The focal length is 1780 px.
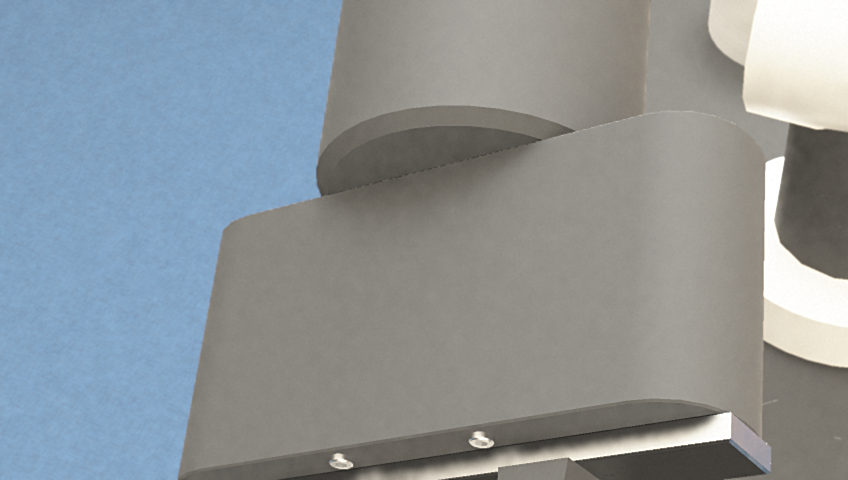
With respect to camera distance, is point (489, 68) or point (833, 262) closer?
point (489, 68)

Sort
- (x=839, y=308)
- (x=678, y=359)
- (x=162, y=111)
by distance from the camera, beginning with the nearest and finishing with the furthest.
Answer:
(x=678, y=359)
(x=839, y=308)
(x=162, y=111)

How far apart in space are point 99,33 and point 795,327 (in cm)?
194.5

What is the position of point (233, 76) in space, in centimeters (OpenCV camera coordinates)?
(-27.5, -23.6, 257.9)

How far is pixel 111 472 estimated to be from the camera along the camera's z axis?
202.3cm

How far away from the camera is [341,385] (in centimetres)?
36.8

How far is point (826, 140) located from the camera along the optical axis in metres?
0.826

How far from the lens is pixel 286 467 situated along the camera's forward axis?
373 millimetres

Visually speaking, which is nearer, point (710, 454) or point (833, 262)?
point (710, 454)

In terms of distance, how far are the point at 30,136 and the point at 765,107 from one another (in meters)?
1.800

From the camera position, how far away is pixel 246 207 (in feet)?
7.755

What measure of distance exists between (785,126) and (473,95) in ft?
2.231

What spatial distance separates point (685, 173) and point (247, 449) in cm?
10.9

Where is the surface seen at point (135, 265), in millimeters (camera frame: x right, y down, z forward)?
(-369, 33, 2280)

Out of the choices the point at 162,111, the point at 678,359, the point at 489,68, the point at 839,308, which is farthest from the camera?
the point at 162,111

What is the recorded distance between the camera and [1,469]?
6.650ft

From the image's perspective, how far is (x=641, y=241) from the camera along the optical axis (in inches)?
13.41

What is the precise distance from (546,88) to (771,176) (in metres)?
0.580

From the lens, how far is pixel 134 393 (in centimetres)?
211.4

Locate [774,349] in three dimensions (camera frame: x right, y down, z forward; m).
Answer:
(0.174, 0.054, 0.884)

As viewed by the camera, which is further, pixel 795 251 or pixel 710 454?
pixel 795 251

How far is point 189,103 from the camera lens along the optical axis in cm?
253.1

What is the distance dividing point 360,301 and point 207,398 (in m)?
0.042
